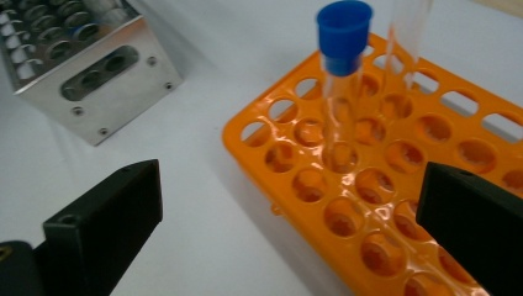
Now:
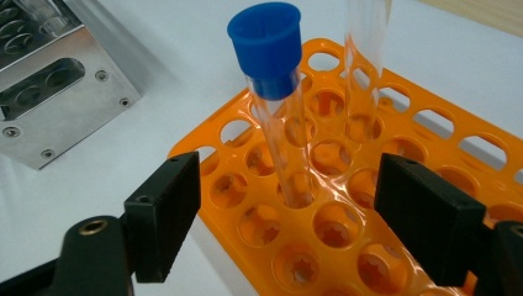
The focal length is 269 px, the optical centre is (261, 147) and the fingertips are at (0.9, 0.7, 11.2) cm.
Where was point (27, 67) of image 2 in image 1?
[95, 53]
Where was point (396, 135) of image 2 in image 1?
[427, 112]
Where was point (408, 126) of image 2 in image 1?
[437, 105]
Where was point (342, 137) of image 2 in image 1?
[377, 114]
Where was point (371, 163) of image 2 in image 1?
[404, 136]
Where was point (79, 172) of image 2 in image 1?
[131, 148]
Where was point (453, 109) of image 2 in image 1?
[477, 90]
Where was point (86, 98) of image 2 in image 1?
[138, 81]
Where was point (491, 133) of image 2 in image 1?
[511, 111]
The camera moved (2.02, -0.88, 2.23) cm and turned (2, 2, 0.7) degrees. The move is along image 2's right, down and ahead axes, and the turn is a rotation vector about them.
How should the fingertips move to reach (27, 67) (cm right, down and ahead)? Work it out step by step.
In image 1: (95, 53)
Lens distortion: small
Corrected for the turn = (95, 53) rotated by (-2, -2, -0.7) degrees = (83, 64)
Disparity in x = 83 - 27 = 56 px
Pixels from centre = 83 - 261 = -178 px
Depth = (focal length * move right - pixels from centre * move ahead) / disparity = (269 * 2.02 - (-178) * 2.23) / 56 = (543.38 - (-396.94)) / 56 = 940.32 / 56 = 16.8 cm
Right of the camera = (x - centre x) * depth / focal length = (27 - 261) * 16.8 / 269 = -14.6 cm
Down from the camera = (y - centre y) * depth / focal length = (67 - 147) * 16.8 / 269 = -5.0 cm
Offset = (right, down, depth) - fingertips = (-14.6, -5.0, 16.8) - (0.9, 0.7, 11.2) = (-15.5, -5.7, 5.6) cm
Would the fingertips close on that exact spot? no
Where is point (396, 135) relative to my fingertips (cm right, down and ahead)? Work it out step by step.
In image 1: (427, 112)
Lens distortion: small
Corrected for the turn = (427, 112) rotated by (-2, -2, -0.7) degrees = (413, 120)
Disparity in x = 413 - 396 = 17 px
Pixels from centre = 413 - 261 = 152 px
Depth = (focal length * move right - pixels from centre * move ahead) / disparity = (269 * 2.02 - 152 * 2.23) / 17 = (543.38 - 338.96) / 17 = 204.42 / 17 = 12.0 cm
Right of the camera = (x - centre x) * depth / focal length = (396 - 261) * 12.0 / 269 = 6.0 cm
Down from the camera = (y - centre y) * depth / focal length = (135 - 147) * 12.0 / 269 = -0.5 cm
Offset = (right, down, depth) - fingertips = (6.0, -0.5, 12.0) - (0.9, 0.7, 11.2) = (5.1, -1.2, 0.8) cm
Would the fingertips close on that exact spot? no
